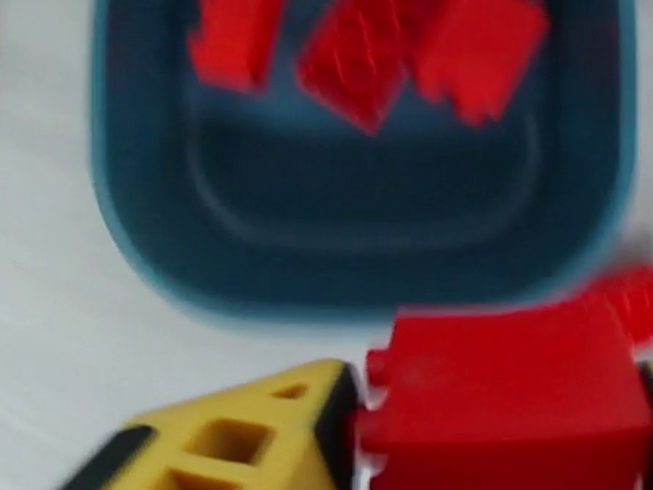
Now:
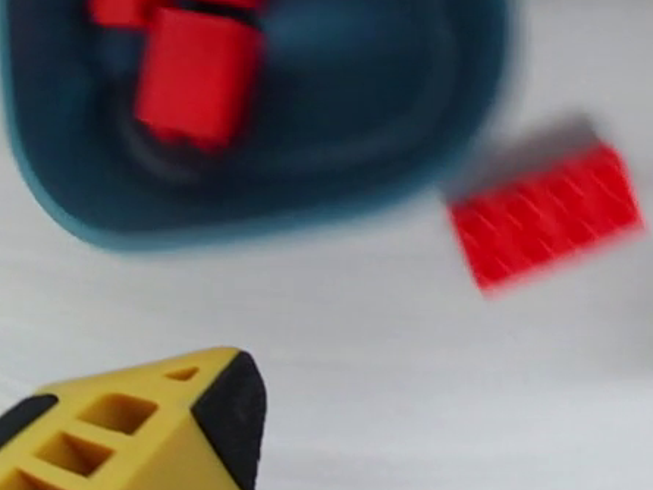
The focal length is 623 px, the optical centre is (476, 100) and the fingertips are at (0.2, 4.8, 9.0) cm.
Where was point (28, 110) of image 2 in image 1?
[116, 156]
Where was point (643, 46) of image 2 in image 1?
out of view
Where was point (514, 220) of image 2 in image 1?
[569, 313]
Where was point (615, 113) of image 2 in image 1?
out of view
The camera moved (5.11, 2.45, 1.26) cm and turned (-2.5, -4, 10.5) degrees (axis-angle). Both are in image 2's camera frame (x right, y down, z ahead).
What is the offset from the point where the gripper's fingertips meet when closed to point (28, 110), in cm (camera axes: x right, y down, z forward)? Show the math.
Same point in image 1: (116, 156)
Lens distortion: too large to triangulate
Depth by eye ≈ 15.7 cm
Right of the camera ≈ -14.4 cm
Down from the camera ≈ 0.4 cm
From the fingertips = (right, down, depth) − fingertips = (-14.4, 0.4, 15.7) − (0.2, 4.8, 9.0) = (-14.6, -4.4, 6.7) cm
Between the fingers? no
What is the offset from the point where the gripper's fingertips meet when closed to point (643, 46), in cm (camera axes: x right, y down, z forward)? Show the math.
Same point in image 1: out of view, so can't triangulate
Depth by eye ≈ 23.3 cm
Right of the camera ≈ 6.4 cm
Down from the camera ≈ -2.1 cm
From the fingertips = (right, down, depth) − fingertips = (6.4, -2.1, 23.3) − (0.2, 4.8, 9.0) = (6.2, -6.9, 14.3) cm
Between the fingers? no
